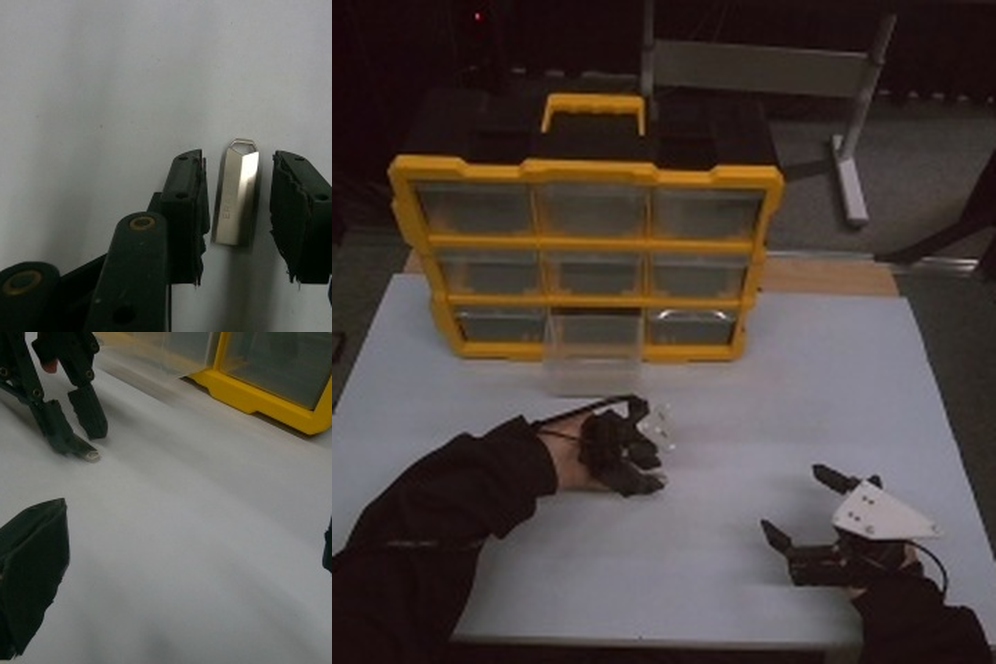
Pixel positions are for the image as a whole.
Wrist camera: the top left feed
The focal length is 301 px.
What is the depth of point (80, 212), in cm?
11.2
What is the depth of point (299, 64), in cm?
11.9
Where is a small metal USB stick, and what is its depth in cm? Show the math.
Position in the image: (235, 194)
Edges: (231, 244), (243, 140)
Size in pixels = sqrt((243 - 231)^2 + (244 - 140)^2) = 105 px
Physical size ≈ 3.9 cm
Distance from the camera = focal length * physical size / size in pixels = 301 * 3.9 / 105 = 11.2 cm
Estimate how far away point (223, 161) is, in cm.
11.3
